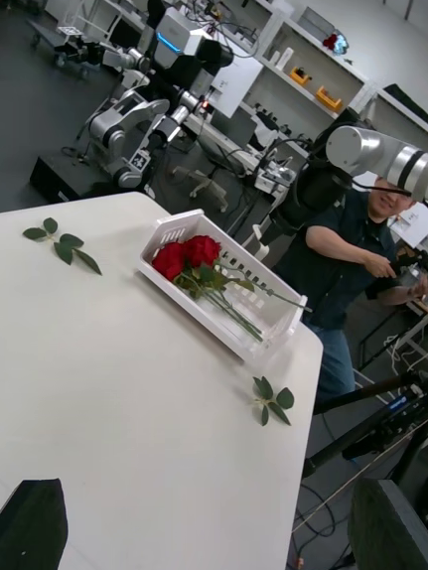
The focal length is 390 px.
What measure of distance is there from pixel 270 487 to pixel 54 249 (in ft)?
1.87

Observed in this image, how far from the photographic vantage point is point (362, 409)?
8.691ft

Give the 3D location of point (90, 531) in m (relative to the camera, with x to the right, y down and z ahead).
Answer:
(-0.133, 0.266, 0.406)

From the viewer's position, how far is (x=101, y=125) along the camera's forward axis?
2.07m

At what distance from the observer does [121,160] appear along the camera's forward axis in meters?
2.36

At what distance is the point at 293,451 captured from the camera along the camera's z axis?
0.70 meters

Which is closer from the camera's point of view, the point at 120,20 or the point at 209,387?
the point at 209,387

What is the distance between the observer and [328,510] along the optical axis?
1.82 meters

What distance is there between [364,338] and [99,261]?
3.45 metres

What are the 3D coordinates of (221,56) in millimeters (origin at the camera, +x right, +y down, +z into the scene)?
(40, -1166, 2003)

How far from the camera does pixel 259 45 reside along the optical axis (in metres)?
5.09

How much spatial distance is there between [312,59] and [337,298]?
460.8 centimetres

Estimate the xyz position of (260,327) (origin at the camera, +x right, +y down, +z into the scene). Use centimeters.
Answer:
(11.6, 10.6, 97.3)

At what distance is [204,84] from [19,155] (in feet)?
4.36

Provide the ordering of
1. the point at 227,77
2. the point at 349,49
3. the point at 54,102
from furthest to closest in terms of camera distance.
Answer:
the point at 349,49 > the point at 54,102 > the point at 227,77

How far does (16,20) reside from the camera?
502.9 centimetres

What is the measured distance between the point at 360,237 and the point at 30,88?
350.0 cm

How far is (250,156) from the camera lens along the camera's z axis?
3011 millimetres

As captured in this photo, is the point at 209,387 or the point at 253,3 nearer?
the point at 209,387

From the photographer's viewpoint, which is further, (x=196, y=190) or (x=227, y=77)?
(x=196, y=190)

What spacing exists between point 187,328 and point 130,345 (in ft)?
0.54

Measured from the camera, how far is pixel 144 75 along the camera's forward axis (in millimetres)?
2223

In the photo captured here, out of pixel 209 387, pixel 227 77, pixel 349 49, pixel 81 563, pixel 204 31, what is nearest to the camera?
pixel 81 563
